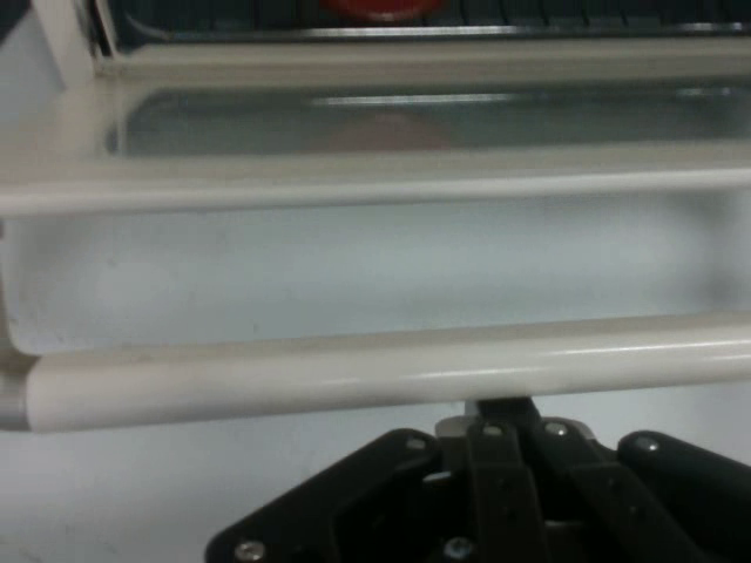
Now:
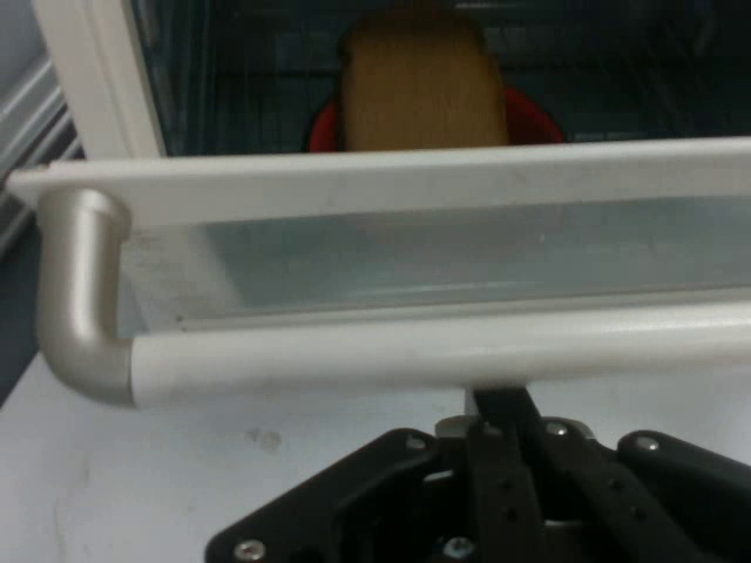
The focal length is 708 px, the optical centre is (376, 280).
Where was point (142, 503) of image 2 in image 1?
[52, 256]
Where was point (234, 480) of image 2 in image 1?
[152, 237]
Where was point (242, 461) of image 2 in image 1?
[162, 220]
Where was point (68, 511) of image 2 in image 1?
out of view
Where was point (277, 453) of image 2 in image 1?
[200, 213]
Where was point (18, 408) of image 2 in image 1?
out of view
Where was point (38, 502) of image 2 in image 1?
out of view
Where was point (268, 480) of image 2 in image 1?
[189, 238]
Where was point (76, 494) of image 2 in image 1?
out of view
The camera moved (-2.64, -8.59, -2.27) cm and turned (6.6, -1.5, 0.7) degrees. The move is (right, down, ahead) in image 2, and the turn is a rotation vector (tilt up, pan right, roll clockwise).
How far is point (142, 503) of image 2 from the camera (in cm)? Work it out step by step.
Same point in image 1: (52, 256)
Lens distortion: small
Corrected for the turn = (52, 256) rotated by (-6.6, 1.5, -0.7) degrees = (73, 341)
Parallax in y = 341 - 503 = -162 px
Pixels from centre = 341 - 280 = 61 px
Depth = (focal length × move down - pixels from centre × move ahead) / parallax = (708 × (-8.59) - 61 × (-2.27)) / (-162) = (-6081.72 - (-138.47)) / (-162) = -5943.25 / (-162) = 36.7 cm
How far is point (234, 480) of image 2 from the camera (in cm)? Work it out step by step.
Same point in image 1: (152, 237)
Lens distortion: small
Corrected for the turn = (152, 237) rotated by (-6.6, 1.5, -0.7) degrees = (172, 321)
Parallax in y = 321 - 480 = -159 px
Pixels from centre = 321 - 280 = 41 px
Depth = (focal length × move down - pixels from centre × move ahead) / parallax = (708 × (-8.59) - 41 × (-2.27)) / (-159) = (-6081.72 - (-93.07)) / (-159) = -5988.65 / (-159) = 37.7 cm
